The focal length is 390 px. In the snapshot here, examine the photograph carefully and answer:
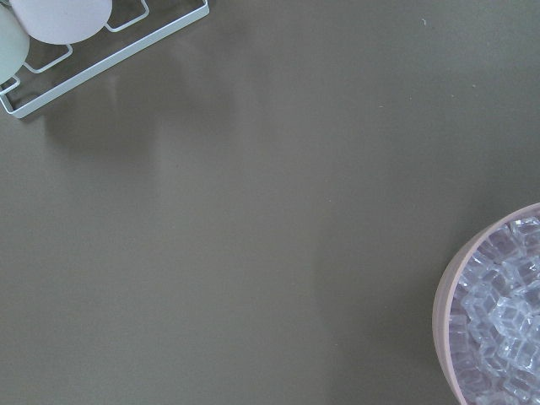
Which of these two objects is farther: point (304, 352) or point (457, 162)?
point (457, 162)

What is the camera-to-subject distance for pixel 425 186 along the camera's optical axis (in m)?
0.39

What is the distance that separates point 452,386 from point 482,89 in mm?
289

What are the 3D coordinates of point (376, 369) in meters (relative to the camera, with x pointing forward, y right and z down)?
(0.363, 0.098, 0.153)

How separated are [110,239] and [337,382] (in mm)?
253

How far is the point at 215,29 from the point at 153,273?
0.840 feet

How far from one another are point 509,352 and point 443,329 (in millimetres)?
74

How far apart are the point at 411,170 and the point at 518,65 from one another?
161 millimetres

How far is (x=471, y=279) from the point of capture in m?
0.30

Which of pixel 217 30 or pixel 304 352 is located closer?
pixel 304 352

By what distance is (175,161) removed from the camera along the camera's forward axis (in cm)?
38.9

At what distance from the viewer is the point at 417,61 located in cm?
40.4

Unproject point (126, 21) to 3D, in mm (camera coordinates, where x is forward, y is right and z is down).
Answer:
(404, -149, -189)

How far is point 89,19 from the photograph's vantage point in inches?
12.15

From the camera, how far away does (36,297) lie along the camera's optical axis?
1.216 ft

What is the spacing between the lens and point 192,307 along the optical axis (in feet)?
1.21

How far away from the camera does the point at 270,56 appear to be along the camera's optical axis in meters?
0.40

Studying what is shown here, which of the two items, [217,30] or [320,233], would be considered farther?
[217,30]

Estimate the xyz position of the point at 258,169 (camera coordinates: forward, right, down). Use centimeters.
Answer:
(38.8, -1.2, -3.5)

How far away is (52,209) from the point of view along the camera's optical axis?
382mm

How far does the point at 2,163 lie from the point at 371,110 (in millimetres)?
372
